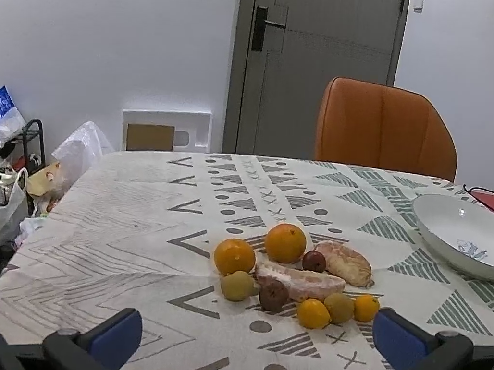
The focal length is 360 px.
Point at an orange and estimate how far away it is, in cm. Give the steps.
Position in the image: (285, 241)
Edge pixels: (265, 243), (306, 243)
Size in the image = 306 - 265 = 41 px
True size ≈ 4.2 cm
Depth = focal length × true size / size in the image = 360 × 4.2 / 41 = 36.9 cm
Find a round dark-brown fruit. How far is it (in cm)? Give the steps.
Position in the image: (274, 295)
Edge pixels: (266, 282), (280, 309)
Size in the image = √((280 - 266)² + (309 - 282)²) = 30 px
True size ≈ 2.5 cm
Depth = focal length × true size / size in the image = 360 × 2.5 / 30 = 30.0 cm
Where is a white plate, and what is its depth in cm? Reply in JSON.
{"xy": [477, 241], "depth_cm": 46.1}
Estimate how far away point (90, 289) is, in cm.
28.4
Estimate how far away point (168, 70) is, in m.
1.593
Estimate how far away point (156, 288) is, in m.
0.301
